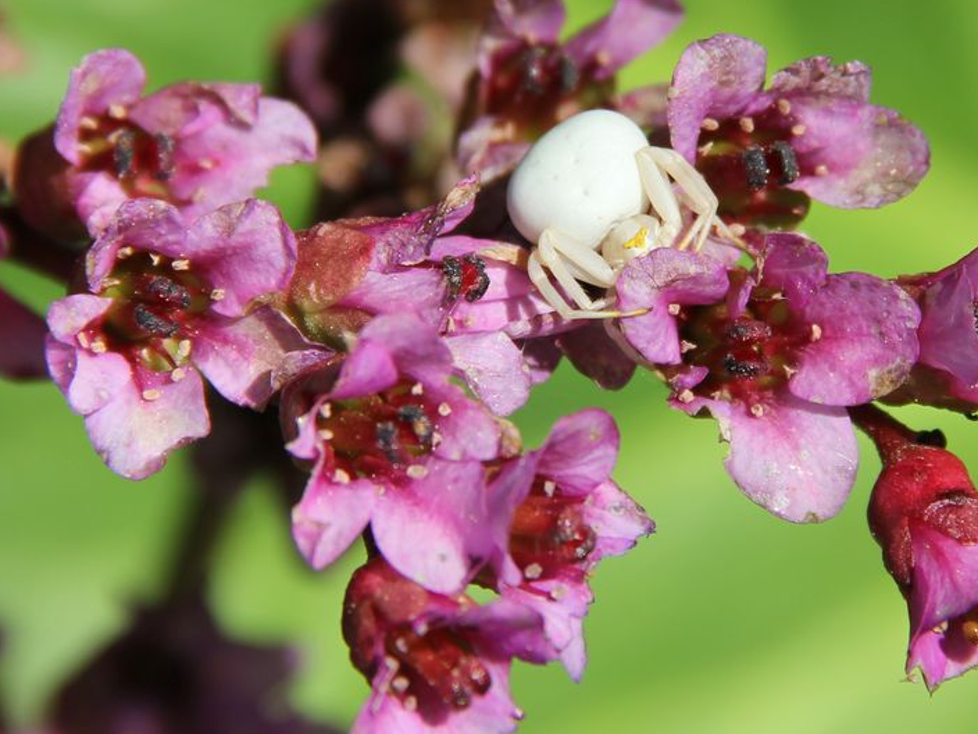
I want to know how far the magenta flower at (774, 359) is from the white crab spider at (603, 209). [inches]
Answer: 0.5 inches
